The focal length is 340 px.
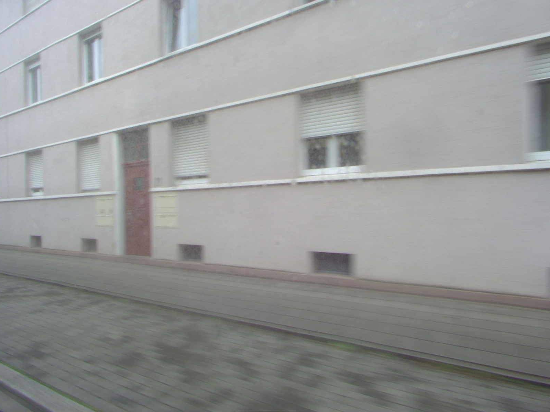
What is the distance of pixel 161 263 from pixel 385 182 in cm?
543

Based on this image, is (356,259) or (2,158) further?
(2,158)

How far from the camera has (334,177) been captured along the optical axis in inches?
230

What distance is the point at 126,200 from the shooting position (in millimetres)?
9048

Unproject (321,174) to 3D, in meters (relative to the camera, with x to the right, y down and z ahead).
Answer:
(0.85, -0.56, 6.19)

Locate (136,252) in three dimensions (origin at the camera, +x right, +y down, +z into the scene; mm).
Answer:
(-3669, 1192, 8827)

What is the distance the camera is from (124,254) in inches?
354

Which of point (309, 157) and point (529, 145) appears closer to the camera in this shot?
point (529, 145)

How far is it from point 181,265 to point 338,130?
14.7 feet

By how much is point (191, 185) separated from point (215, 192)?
0.78 m

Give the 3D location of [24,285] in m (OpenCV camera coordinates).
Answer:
(-4.96, 1.52, 6.53)

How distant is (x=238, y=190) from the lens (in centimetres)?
691

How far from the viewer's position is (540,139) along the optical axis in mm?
4969

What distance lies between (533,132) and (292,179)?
3.55 metres

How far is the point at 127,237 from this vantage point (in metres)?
9.05

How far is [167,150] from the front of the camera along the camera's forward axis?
7979 millimetres

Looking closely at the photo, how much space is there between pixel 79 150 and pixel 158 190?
3772 mm

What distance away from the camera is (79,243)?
9.88 m

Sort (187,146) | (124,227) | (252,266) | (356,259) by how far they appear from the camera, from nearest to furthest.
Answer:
(356,259)
(252,266)
(187,146)
(124,227)

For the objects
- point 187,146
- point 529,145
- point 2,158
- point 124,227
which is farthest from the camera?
point 2,158

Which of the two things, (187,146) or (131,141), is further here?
(131,141)

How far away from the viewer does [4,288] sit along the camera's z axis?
6.40 meters

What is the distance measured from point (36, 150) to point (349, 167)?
11.1 m
